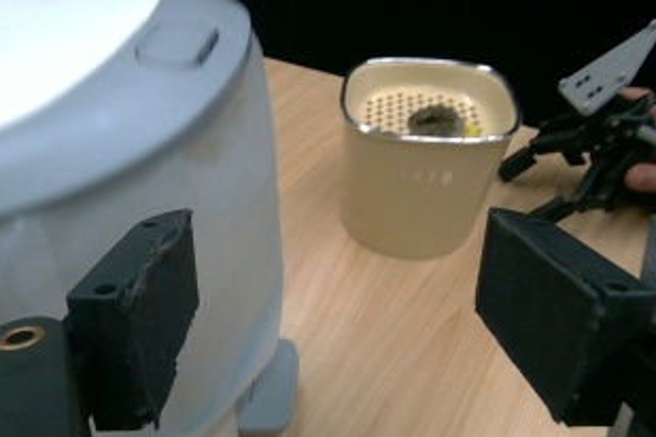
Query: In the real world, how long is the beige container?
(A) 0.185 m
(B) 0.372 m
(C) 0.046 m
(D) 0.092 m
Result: (A)
